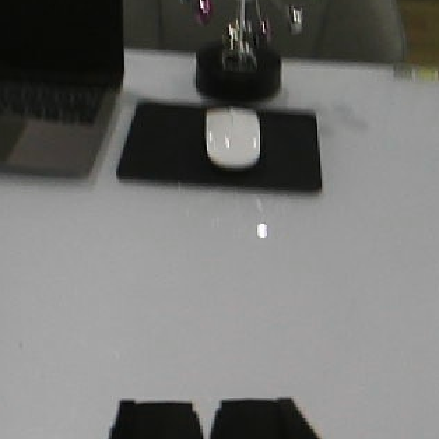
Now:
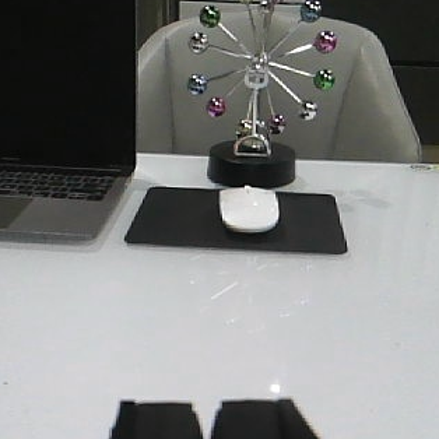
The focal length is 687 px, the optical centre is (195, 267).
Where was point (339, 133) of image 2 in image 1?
[327, 25]
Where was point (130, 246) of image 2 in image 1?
[122, 182]
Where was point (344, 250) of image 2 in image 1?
[321, 189]
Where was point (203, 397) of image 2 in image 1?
[190, 356]
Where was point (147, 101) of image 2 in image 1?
out of view
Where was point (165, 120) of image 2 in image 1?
[153, 4]
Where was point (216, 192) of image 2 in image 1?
[202, 113]
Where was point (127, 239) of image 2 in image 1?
[119, 174]
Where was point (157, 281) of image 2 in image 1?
[148, 225]
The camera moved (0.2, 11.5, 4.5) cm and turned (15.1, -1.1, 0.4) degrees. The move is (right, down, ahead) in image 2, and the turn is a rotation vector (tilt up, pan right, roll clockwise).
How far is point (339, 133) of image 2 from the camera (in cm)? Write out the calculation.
Same point in image 1: (327, 25)
Lens distortion: small
With the camera's turn undone = (327, 25) rotated by (-15.1, 1.1, -0.4) degrees = (332, 214)
Disparity in y = 214 - 133 = 81 px
Pixels from centre = 214 - 267 = -53 px
Depth = (focal length * move down - pixels from centre * move ahead) / disparity = (687 * 11.5 - (-53) * 4.5) / 81 = (7900.5 - (-238.5)) / 81 = 8139 / 81 = 100.5 cm
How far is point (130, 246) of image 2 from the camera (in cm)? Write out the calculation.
Same point in image 1: (122, 182)
Lens distortion: small
With the camera's turn undone = (122, 182) rotated by (-15.1, 1.1, -0.4) degrees = (135, 365)
Disparity in y = 365 - 246 = 119 px
Pixels from centre = 365 - 267 = 98 px
Depth = (focal length * move down - pixels from centre * move ahead) / disparity = (687 * 11.5 - 98 * 4.5) / 119 = (7900.5 - 441) / 119 = 7459.5 / 119 = 62.7 cm
